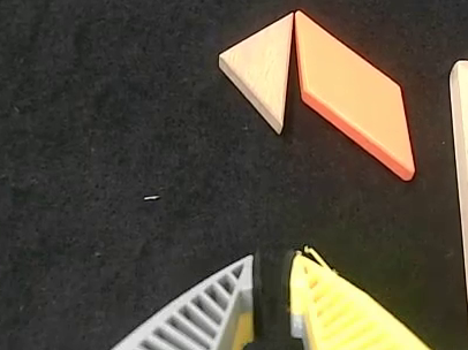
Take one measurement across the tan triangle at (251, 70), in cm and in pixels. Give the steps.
True span ≈ 2.4 cm
Opposite edges: (220, 68), (287, 73)
Span in pixels = √((287 − 220)² + (73 − 68)²) = 67 px
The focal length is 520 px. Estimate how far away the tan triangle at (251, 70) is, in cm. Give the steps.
Depth = focal length × true span / span in pixels = 520 × 2.4 / 67 = 18.6 cm
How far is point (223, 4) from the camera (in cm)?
20.3
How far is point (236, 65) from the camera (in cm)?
18.9
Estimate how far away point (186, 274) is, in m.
0.17
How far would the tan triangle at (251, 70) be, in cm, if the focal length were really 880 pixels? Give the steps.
Depth = focal length × true span / span in pixels = 880 × 2.4 / 67 = 31.5 cm
